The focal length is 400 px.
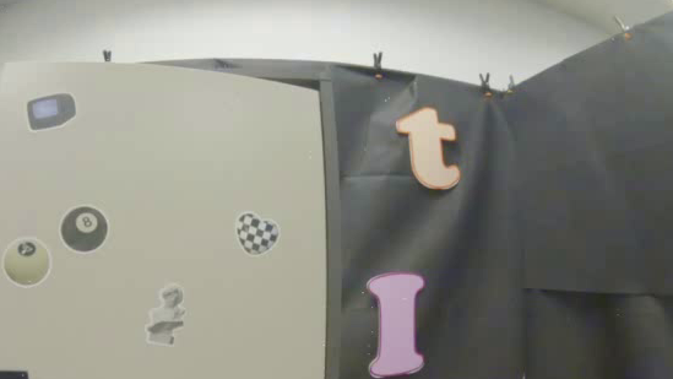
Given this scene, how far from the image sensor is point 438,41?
4.405 ft

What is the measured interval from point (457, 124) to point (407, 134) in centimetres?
19.4

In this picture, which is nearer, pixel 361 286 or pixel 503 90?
pixel 361 286

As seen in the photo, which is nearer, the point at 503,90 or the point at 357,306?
the point at 357,306

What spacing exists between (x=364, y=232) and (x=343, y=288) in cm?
16.9

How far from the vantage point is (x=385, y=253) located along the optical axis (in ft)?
3.26

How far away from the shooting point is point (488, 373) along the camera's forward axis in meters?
0.94

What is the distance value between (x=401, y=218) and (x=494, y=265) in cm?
31.8

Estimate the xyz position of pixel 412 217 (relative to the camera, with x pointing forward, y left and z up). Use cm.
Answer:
(104.4, -20.3, -7.8)

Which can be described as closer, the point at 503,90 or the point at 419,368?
the point at 419,368

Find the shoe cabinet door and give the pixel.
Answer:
(159, 328)

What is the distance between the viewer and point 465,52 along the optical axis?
135.5 cm

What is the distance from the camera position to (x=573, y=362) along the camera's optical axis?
31.89 inches

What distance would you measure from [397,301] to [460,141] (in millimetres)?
573

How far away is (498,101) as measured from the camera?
1.26 metres

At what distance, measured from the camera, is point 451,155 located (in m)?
1.13

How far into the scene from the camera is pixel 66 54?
3.447ft

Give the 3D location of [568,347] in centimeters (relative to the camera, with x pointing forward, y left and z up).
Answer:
(84.3, -65.4, -41.0)
